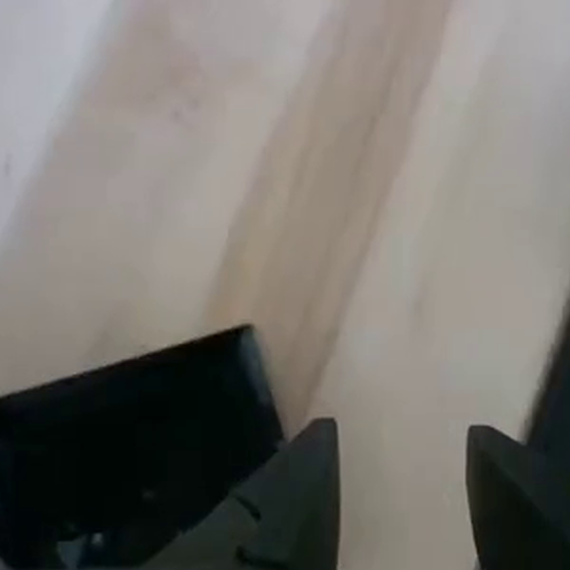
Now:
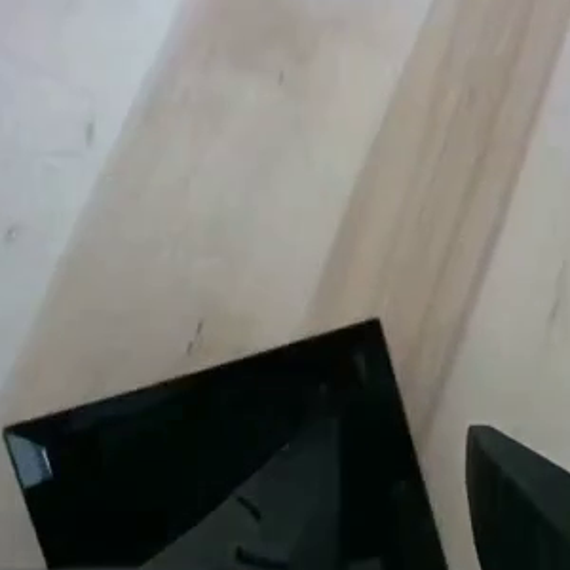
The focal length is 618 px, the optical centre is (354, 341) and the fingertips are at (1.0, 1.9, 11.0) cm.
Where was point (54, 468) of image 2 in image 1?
out of view
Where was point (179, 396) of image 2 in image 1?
[91, 388]
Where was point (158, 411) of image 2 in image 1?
[73, 401]
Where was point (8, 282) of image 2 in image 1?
out of view
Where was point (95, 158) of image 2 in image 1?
[13, 188]
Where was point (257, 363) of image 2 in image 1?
[154, 360]
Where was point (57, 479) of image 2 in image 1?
out of view
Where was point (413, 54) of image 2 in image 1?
[294, 95]
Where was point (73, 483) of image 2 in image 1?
[3, 464]
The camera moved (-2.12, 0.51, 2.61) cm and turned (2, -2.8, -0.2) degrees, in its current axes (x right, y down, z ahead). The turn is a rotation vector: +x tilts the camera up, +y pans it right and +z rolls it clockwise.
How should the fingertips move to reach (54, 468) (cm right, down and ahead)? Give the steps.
In image 1: out of view, so can't triangulate
Depth by eye ≈ 11.0 cm
Right of the camera = (x - centre x) · depth / focal length = (54 - 354) · 11.0 / 618 = -5.3 cm
Down from the camera = (y - centre y) · depth / focal length = (468 - 341) · 11.0 / 618 = 2.3 cm
Offset = (right, down, depth) - fingertips = (-5.3, 2.3, 11.0) - (1.0, 1.9, 11.0) = (-6.3, 0.4, 0.0) cm
Between the fingers? no
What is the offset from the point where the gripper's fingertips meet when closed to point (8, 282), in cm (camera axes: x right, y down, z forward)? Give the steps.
In image 1: out of view, so can't triangulate
Depth by eye ≈ 11.4 cm
Right of the camera = (x - centre x) · depth / focal length = (8 - 354) · 11.4 / 618 = -6.4 cm
Down from the camera = (y - centre y) · depth / focal length = (282 - 341) · 11.4 / 618 = -1.1 cm
Offset = (right, down, depth) - fingertips = (-6.4, -1.1, 11.4) - (1.0, 1.9, 11.0) = (-7.4, -3.0, 0.4) cm
Between the fingers? no
